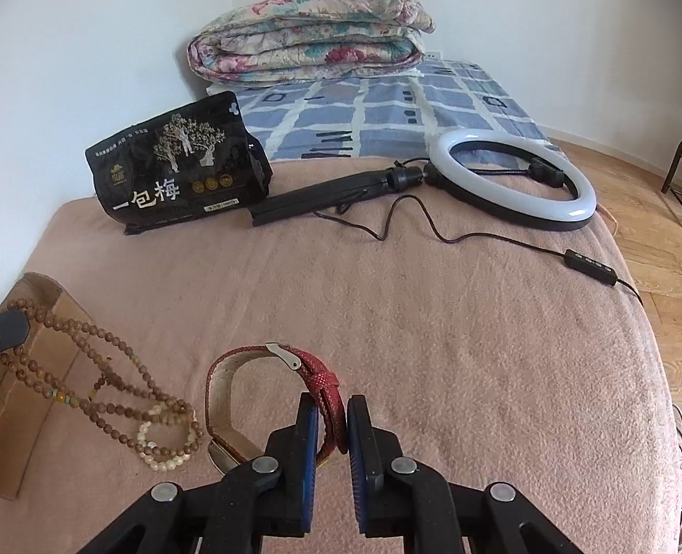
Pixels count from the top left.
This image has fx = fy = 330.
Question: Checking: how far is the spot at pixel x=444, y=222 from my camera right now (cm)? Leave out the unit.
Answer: 34.2

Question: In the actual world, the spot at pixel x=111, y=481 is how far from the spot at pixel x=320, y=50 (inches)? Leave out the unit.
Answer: 42.0

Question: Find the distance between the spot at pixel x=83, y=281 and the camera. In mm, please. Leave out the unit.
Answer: 350

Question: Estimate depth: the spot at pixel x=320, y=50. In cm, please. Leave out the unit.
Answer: 80.8

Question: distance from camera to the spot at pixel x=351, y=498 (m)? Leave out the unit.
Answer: 0.172

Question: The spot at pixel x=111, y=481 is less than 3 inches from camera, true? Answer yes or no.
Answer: no

